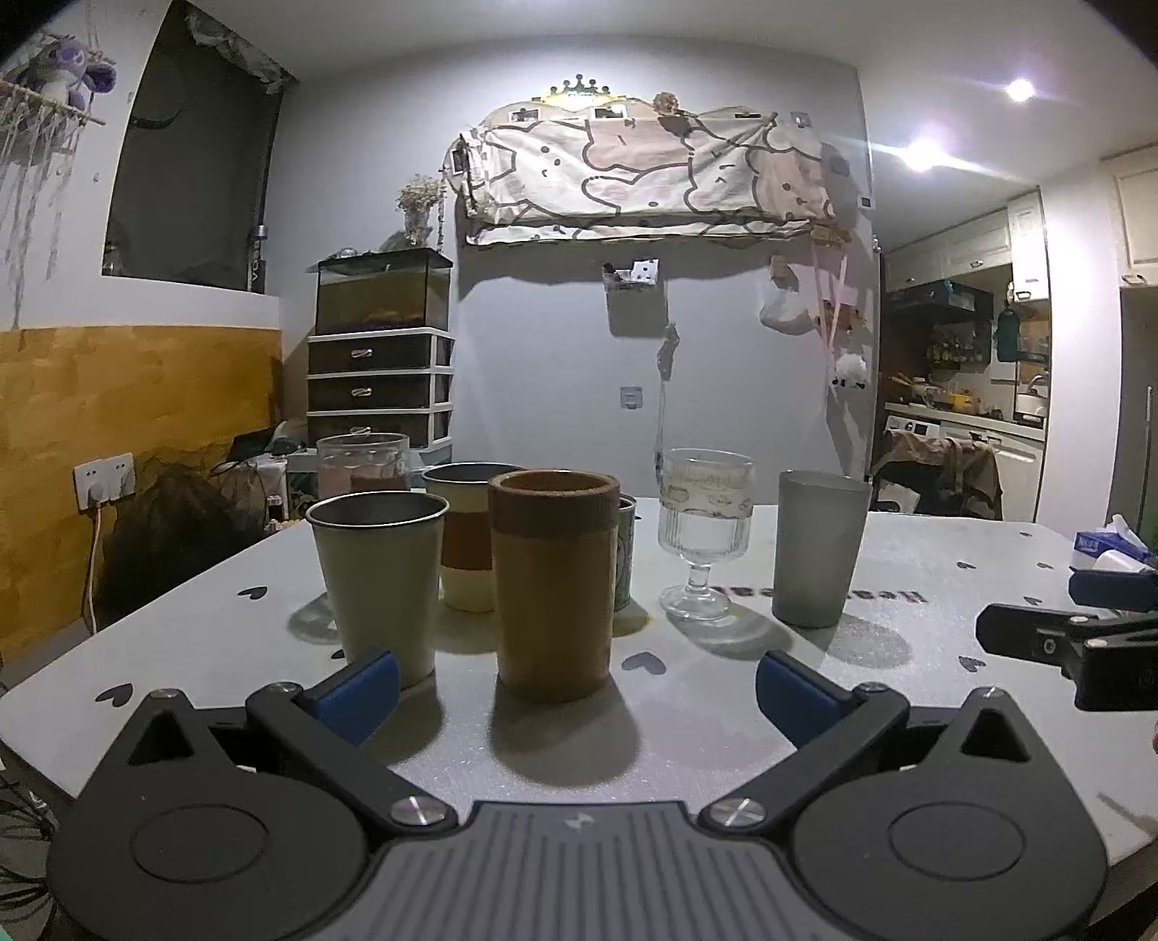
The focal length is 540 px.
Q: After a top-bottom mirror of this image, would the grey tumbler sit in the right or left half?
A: right
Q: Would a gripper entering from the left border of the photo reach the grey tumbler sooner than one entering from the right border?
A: no
